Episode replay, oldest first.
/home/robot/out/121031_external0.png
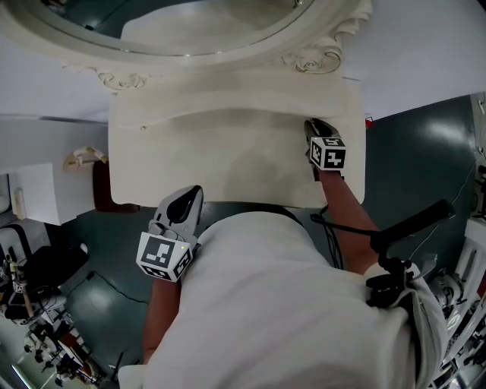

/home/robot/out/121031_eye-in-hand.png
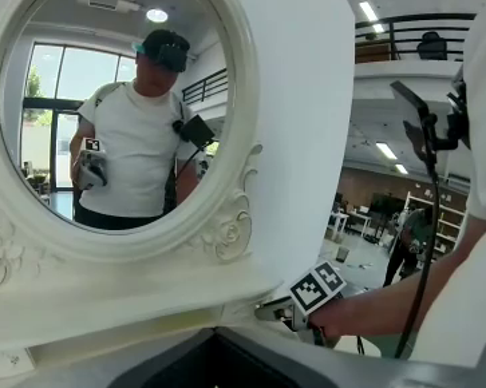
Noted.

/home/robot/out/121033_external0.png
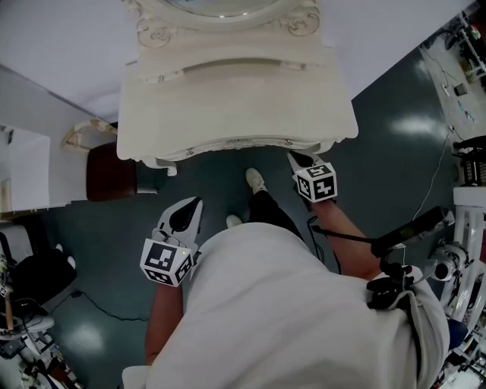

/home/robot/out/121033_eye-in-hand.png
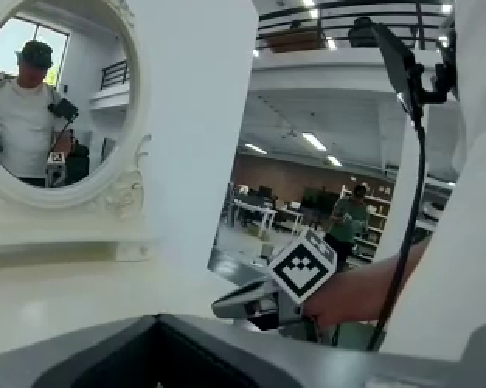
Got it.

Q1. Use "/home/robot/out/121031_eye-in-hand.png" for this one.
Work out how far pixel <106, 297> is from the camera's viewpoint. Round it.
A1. The depth is 28 cm.

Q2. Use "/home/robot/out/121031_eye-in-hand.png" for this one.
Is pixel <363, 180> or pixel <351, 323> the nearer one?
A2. Pretty sure it's pixel <351, 323>.

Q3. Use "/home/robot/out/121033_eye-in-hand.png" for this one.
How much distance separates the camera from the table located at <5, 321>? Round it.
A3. Depth: 23 cm.

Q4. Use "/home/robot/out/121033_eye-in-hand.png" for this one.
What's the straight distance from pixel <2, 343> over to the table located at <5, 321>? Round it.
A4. My estimate is 6 cm.

